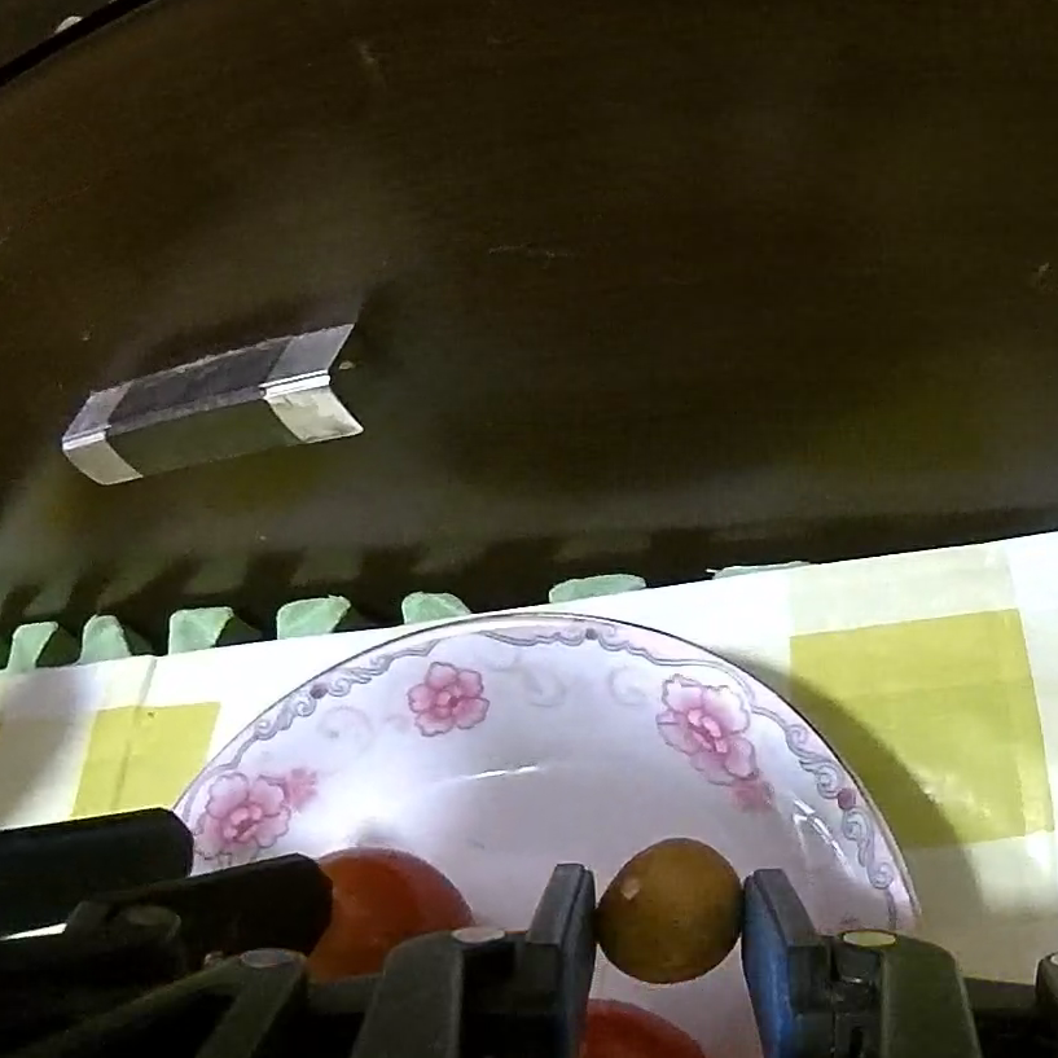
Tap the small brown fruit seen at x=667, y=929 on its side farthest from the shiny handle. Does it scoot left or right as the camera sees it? Left
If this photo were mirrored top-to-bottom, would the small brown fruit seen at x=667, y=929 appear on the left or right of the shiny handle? Right
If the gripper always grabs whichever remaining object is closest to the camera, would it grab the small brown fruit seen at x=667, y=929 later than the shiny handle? No
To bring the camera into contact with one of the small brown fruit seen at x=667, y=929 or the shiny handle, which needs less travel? The small brown fruit
